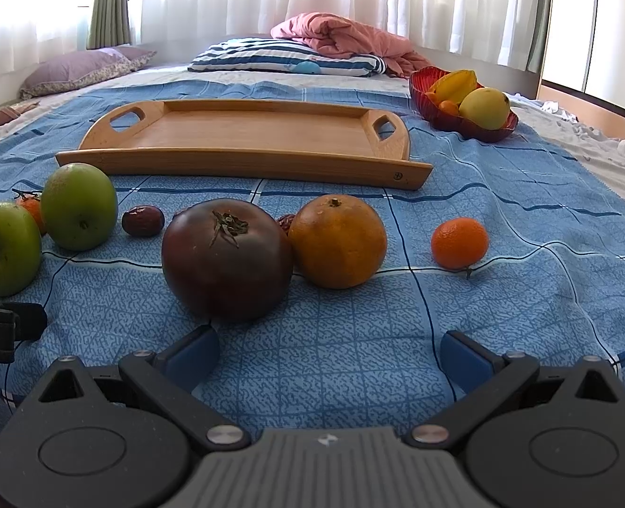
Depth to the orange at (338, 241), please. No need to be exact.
The camera is separated from the orange at (338, 241) by 6 inches.
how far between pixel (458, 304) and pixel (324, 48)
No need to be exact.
The estimated distance from pixel (324, 48) to pixel (458, 304) is 45 inches.
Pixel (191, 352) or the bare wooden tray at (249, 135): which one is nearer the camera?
Looking at pixel (191, 352) and the bare wooden tray at (249, 135), the camera sits closer to pixel (191, 352).
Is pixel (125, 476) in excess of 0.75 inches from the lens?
Yes.
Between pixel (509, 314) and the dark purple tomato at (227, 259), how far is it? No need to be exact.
The dark purple tomato at (227, 259) and pixel (509, 314) sit about 5 inches from each other.
